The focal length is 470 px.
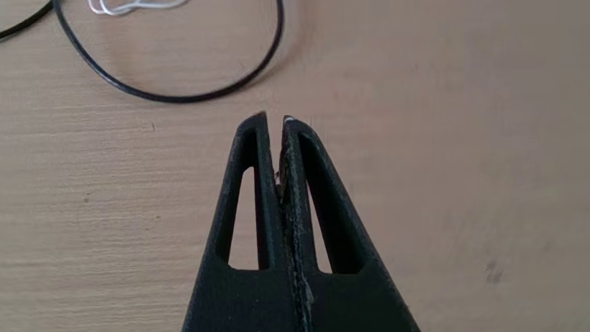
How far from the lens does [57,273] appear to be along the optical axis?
0.868ft

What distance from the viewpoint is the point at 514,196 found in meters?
0.323

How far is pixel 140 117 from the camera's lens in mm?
336

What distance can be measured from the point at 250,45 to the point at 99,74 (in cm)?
12.6

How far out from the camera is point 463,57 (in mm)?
403

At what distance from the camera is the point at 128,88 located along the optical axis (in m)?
0.342

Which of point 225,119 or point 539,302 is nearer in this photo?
point 539,302

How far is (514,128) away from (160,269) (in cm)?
26.9

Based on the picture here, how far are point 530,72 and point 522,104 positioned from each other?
41mm

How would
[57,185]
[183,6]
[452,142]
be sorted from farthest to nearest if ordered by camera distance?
[183,6] > [452,142] > [57,185]

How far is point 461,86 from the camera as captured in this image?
38.2cm

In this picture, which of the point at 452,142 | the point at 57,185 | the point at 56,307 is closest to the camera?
the point at 56,307

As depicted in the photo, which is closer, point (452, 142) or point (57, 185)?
point (57, 185)

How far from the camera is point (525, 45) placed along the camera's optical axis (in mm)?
422

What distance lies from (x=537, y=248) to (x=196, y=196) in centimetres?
21.4

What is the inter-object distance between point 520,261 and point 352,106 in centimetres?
14.8

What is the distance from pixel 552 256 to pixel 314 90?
189mm

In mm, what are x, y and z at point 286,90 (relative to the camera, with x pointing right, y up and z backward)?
(-8, 58, -358)

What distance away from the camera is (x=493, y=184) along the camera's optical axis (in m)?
0.327

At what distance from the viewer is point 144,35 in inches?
15.09

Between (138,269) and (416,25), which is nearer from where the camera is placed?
(138,269)

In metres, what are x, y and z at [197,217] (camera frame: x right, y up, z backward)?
(-0.062, -0.033, -0.292)

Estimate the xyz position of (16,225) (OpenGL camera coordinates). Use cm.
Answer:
(-17.9, -3.9, -27.9)
